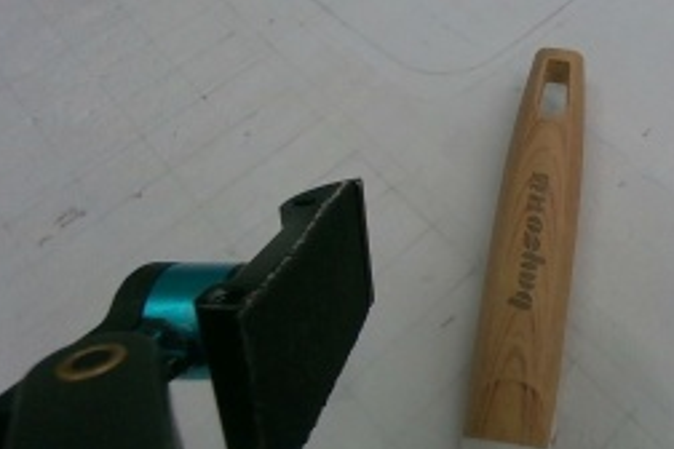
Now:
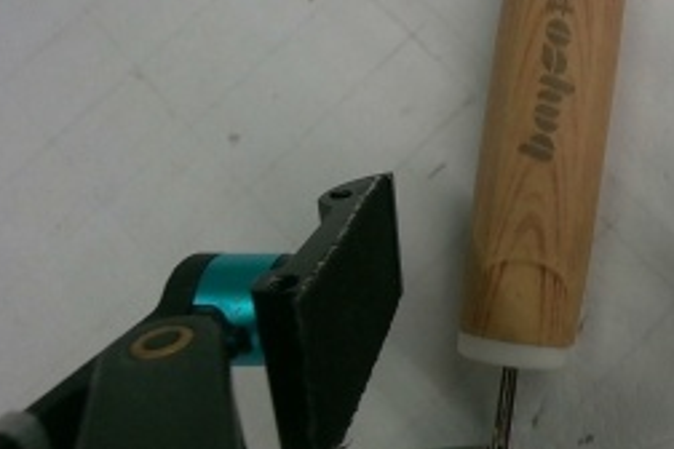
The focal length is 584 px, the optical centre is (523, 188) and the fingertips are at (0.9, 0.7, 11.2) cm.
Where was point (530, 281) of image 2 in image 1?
[515, 395]
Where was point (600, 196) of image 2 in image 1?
[565, 336]
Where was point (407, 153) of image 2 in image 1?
[426, 309]
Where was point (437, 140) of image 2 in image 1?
[448, 299]
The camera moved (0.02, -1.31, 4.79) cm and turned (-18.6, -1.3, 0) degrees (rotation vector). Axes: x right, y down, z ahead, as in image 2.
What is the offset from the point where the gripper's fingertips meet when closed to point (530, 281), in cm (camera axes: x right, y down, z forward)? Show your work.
In image 1: (515, 395)
Lens distortion: small
Without the rotation = (515, 395) rotated by (18.6, 1.3, 0) degrees = (528, 197)
Shift in y = 197 - 281 = -84 px
Pixels from centre = 197 - 188 = 9 px
Depth = (focal length * move down - pixels from centre * move ahead) / shift = (584 * (-1.31) - 9 * 4.79) / (-84) = (-765.04 - 43.11) / (-84) = -808.15 / (-84) = 9.6 cm
Right of the camera = (x - centre x) * depth / focal length = (530 - 523) * 9.6 / 584 = 0.1 cm
Down from the camera = (y - centre y) * depth / focal length = (281 - 188) * 9.6 / 584 = 1.5 cm
From the fingertips = (right, down, depth) - fingertips = (0.1, 1.5, 9.6) - (0.9, 0.7, 11.2) = (-0.8, 0.8, -1.6) cm
Would closing now pinch that exact spot? yes
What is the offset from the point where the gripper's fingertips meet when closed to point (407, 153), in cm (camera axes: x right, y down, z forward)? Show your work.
In image 1: (426, 309)
Lens distortion: small
Without the rotation = (426, 309) rotated by (18.6, 1.3, 0) degrees = (441, 117)
Shift in y = 117 - 153 = -36 px
Pixels from centre = 117 - 188 = -71 px
Depth = (focal length * move down - pixels from centre * move ahead) / shift = (584 * (-1.31) - (-71) * 4.79) / (-36) = (-765.04 - (-340.09)) / (-36) = -424.95 / (-36) = 11.8 cm
Right of the camera = (x - centre x) * depth / focal length = (407 - 523) * 11.8 / 584 = -2.3 cm
Down from the camera = (y - centre y) * depth / focal length = (153 - 188) * 11.8 / 584 = -0.7 cm
From the fingertips = (right, down, depth) - fingertips = (-2.3, -0.7, 11.8) - (0.9, 0.7, 11.2) = (-3.2, -1.4, 0.6) cm
Would closing now pinch that exact spot? maybe
